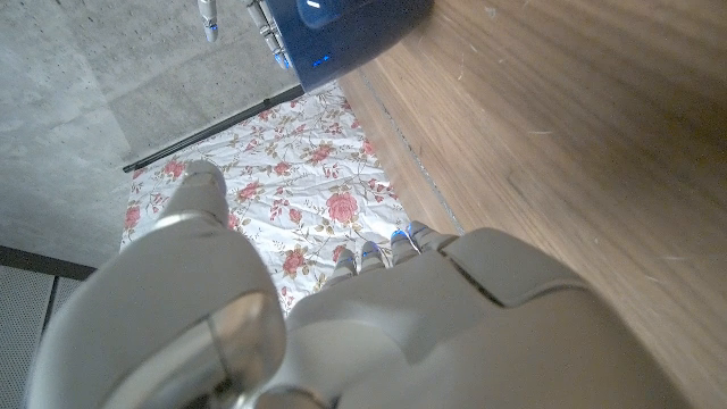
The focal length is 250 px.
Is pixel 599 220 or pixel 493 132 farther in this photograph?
pixel 493 132

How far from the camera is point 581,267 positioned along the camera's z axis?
0.463ft

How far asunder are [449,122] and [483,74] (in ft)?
0.213

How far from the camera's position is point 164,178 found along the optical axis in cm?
87.3

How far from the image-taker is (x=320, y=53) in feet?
0.502

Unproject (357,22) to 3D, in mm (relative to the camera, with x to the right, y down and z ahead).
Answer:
(0, -100, 148)

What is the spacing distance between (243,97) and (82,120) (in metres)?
0.496

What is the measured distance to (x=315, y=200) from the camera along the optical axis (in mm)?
681

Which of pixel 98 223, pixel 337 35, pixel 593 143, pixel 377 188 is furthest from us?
pixel 98 223

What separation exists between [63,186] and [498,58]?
4.693ft

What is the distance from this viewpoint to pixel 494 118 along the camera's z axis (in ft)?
0.526

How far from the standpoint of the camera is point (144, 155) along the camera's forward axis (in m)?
0.966

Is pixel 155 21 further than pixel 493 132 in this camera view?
Yes

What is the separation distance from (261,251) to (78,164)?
830 millimetres

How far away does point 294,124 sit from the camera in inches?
32.43

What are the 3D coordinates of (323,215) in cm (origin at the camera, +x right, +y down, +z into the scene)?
(-8.9, 1.2, 65.7)

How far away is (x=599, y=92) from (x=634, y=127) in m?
0.017

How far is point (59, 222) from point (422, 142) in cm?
150.0

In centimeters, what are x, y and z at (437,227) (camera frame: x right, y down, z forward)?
(12.2, 2.4, 38.7)

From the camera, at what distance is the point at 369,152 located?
0.703 m

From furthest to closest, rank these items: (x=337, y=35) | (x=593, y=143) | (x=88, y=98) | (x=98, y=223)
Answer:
(x=98, y=223)
(x=88, y=98)
(x=337, y=35)
(x=593, y=143)

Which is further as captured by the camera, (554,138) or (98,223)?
(98,223)

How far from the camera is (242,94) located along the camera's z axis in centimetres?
90.9
